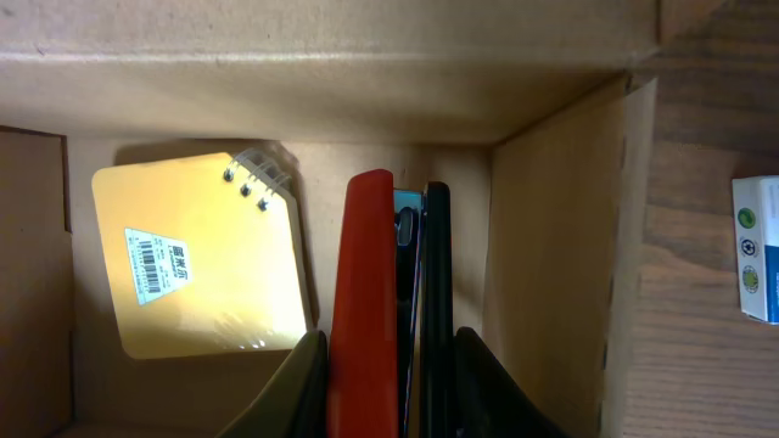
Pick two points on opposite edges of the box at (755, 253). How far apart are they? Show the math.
True span ≈ 5.2 cm
Edge pixels: (755, 178), (755, 318)
Apparent span = 318 - 178 = 140 px
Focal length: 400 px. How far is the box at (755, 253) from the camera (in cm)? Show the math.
Distance from the camera = focal length × true span / apparent span = 400 × 5.2 / 140 = 14.9 cm
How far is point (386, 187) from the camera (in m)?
0.093
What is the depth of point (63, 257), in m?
0.170
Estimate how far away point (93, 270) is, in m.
0.174
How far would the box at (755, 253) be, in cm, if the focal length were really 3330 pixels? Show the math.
Distance from the camera = focal length × true span / apparent span = 3330 × 5.2 / 140 = 123.7 cm
